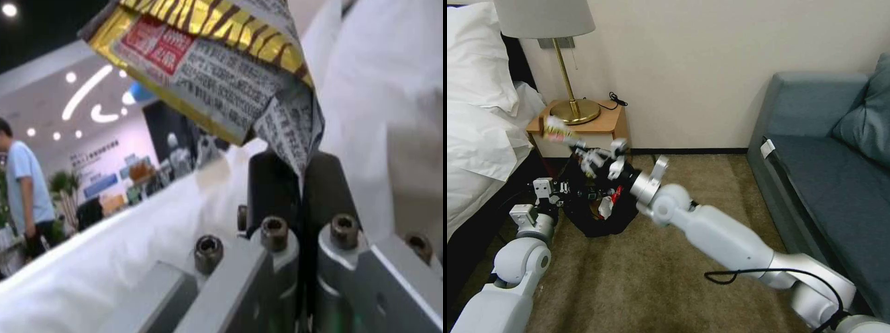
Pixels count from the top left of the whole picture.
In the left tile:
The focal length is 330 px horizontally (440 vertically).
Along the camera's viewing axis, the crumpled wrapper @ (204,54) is 5in out.
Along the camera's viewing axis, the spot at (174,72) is 5in out.
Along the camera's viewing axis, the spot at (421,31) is 26in out.
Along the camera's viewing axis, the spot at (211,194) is 22in out.
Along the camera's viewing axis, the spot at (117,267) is 21in out.
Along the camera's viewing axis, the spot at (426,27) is 26in out.
